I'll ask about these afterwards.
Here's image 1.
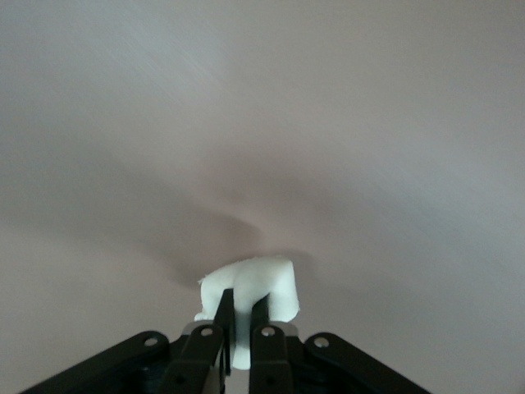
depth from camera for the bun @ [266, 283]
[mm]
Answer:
Around 154 mm.
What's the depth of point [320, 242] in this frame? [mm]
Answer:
Around 210 mm.
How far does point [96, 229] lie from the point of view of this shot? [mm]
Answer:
Around 203 mm.
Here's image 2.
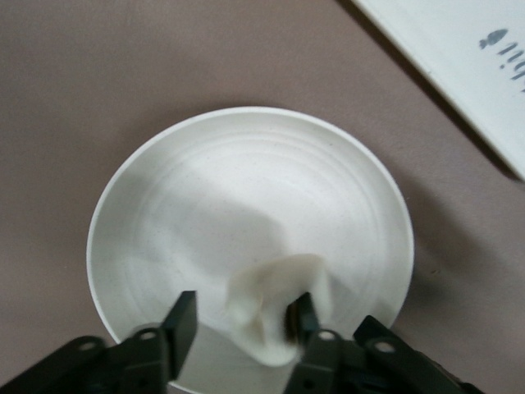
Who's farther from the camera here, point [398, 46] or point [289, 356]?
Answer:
Point [398, 46].
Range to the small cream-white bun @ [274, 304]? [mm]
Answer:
Around 152 mm.
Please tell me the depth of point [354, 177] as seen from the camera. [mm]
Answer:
Around 176 mm.
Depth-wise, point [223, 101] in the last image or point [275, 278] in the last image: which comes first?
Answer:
Point [275, 278] in the last image.
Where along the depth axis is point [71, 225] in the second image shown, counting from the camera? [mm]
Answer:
Around 206 mm.
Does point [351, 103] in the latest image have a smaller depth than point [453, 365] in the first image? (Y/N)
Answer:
Y.
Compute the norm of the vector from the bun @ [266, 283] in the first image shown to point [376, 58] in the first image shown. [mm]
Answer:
Around 141 mm.
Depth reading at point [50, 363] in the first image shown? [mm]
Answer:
Around 228 mm.
